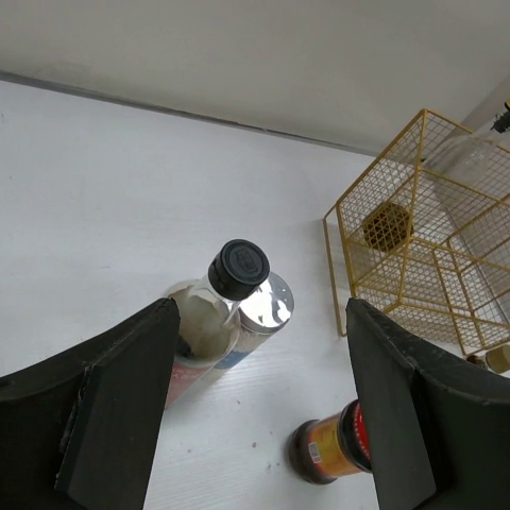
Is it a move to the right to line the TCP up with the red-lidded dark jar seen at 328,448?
Yes.
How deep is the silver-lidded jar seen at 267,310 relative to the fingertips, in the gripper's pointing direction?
About 4.1in.
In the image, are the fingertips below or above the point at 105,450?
Above.
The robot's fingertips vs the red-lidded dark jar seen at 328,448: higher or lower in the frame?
Higher.
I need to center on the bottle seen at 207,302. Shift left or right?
Left.
